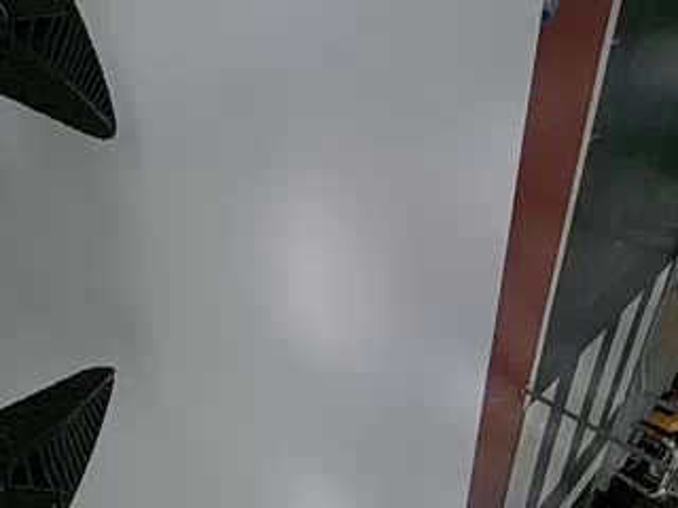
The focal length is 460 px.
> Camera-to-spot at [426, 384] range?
Somewhere near 0.53 m.
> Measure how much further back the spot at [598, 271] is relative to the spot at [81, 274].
By about 3.58 m.
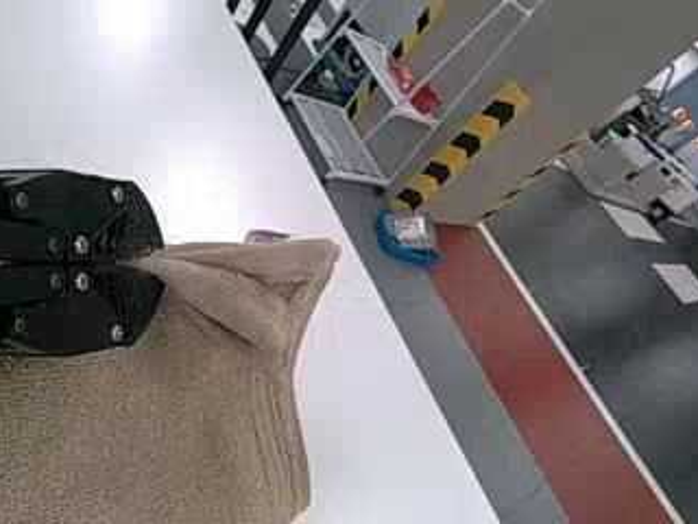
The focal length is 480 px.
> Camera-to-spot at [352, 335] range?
Somewhere near 0.43 m.
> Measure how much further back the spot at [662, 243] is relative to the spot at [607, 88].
By about 4.59 m.
